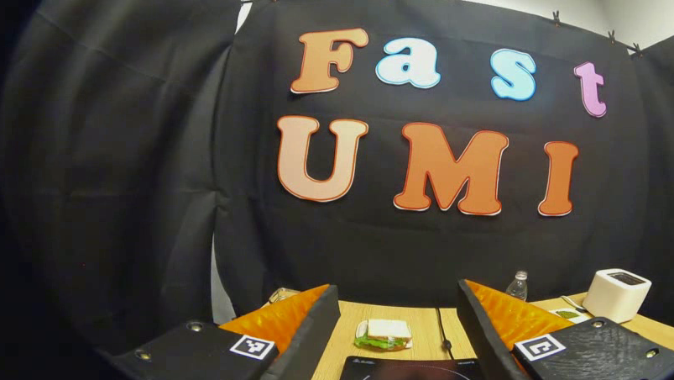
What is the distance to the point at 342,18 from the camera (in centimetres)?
87.6

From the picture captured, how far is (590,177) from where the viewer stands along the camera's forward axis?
641 mm

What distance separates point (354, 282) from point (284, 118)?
717 mm

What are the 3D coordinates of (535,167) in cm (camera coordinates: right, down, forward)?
(65.0, -6.2, 71.3)

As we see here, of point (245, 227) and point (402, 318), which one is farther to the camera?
point (245, 227)

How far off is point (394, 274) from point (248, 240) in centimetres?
55.9

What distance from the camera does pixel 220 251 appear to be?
2.966 feet

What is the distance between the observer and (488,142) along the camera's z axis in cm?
75.3

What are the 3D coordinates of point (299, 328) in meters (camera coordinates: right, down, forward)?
(-0.021, 0.074, 0.111)

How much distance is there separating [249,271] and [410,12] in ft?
4.35

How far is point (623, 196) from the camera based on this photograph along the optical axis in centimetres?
57.8

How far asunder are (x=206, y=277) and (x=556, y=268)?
4.204ft

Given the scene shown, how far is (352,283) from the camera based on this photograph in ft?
3.07

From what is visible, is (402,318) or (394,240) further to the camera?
(394,240)

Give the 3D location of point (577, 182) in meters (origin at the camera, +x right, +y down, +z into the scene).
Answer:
(0.825, 0.011, 0.664)

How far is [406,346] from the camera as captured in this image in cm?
54.8

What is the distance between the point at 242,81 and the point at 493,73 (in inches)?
37.44

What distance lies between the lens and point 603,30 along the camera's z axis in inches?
24.73

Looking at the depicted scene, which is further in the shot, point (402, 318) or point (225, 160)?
point (225, 160)

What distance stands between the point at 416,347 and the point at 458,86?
918 mm

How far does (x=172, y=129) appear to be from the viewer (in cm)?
73.7
